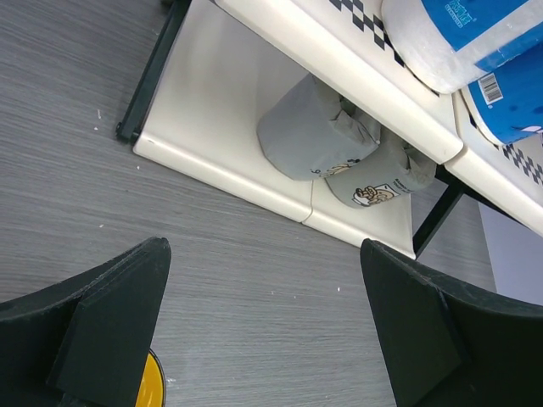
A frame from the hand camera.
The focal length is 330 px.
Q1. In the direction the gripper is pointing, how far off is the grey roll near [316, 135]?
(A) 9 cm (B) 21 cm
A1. (B) 21 cm

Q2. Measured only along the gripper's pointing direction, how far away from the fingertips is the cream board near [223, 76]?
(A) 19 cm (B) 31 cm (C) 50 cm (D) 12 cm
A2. (B) 31 cm

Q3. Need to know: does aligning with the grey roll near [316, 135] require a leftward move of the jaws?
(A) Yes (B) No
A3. (B) No

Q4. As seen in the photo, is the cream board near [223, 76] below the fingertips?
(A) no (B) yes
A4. (A) no

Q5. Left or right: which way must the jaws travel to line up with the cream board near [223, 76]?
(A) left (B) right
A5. (A) left

